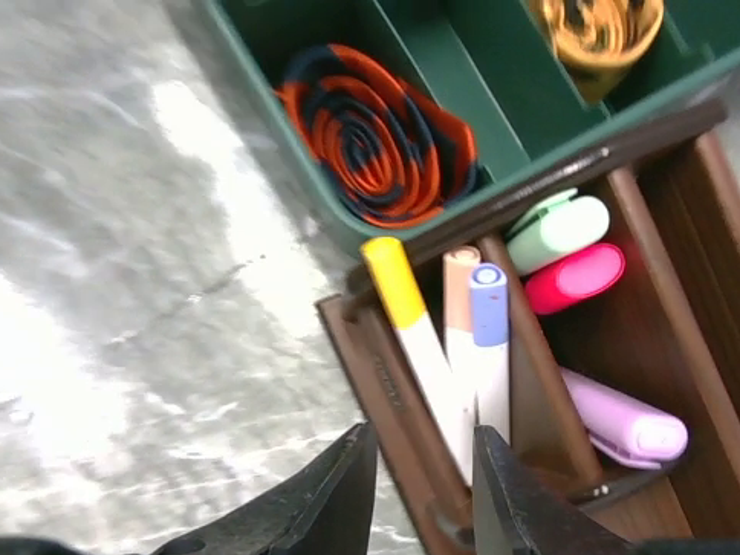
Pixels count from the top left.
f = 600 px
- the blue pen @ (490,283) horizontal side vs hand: right
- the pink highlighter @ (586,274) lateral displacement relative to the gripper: 5cm right
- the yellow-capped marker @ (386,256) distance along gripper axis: 7cm
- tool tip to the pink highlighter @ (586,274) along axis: 7cm
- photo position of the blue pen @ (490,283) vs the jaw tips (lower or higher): higher
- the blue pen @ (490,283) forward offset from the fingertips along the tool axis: 7cm
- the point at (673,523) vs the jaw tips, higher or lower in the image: lower
